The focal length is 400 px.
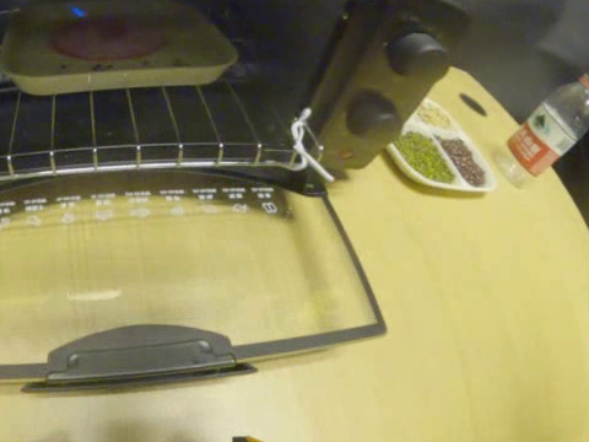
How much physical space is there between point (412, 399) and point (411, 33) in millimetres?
244

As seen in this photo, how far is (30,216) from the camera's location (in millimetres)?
205

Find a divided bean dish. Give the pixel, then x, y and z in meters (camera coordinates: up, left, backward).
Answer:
[438, 157], at (0.074, -0.154, -0.381)

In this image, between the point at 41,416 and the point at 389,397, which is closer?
the point at 41,416

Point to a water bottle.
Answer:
(551, 130)

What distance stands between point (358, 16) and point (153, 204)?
0.19 meters

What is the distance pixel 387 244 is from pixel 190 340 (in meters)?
0.18

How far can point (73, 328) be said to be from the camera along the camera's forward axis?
0.17 m

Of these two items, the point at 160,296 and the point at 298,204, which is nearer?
the point at 160,296

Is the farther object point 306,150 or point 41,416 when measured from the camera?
point 306,150

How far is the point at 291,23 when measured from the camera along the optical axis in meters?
0.23

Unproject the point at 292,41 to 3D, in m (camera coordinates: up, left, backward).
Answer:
(0.133, -0.011, -0.237)

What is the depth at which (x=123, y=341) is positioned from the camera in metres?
0.15

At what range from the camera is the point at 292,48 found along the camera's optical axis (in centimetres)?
24.0

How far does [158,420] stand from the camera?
162 millimetres

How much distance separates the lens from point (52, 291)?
0.18 m

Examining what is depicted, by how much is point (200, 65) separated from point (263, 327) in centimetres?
19.6

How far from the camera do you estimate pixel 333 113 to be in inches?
9.57

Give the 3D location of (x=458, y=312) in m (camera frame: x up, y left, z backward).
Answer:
(-0.071, -0.135, -0.284)
